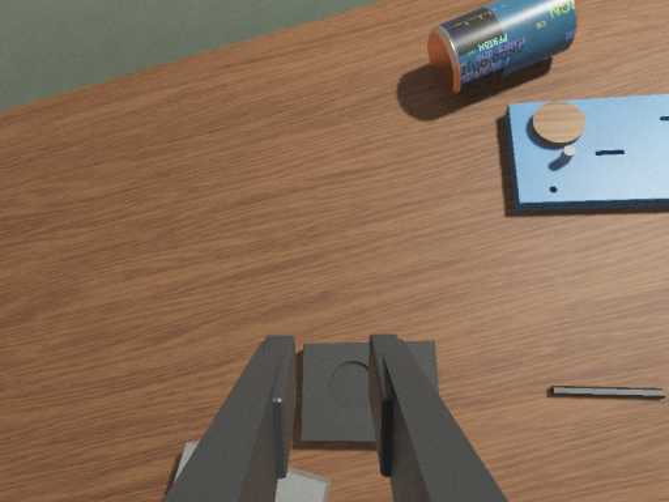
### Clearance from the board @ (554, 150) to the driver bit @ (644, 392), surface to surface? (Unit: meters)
0.150 m

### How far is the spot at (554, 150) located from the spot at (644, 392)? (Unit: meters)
0.208 m

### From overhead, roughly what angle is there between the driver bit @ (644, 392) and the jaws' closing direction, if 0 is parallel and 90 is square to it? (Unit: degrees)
3 deg

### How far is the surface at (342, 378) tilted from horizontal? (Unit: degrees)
0 deg

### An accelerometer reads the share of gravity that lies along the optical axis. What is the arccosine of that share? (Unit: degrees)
22 deg

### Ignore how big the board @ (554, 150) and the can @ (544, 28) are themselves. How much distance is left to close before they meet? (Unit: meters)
0.029 m

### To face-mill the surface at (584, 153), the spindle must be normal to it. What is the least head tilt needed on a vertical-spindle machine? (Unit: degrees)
0 deg

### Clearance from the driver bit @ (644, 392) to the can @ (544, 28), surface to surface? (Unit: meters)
0.271 m

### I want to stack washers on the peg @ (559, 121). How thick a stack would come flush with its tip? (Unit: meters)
0.008 m

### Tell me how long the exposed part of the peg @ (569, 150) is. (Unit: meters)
0.016 m

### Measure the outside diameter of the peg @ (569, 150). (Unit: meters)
0.010 m

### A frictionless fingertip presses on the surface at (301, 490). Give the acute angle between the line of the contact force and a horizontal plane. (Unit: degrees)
90 deg

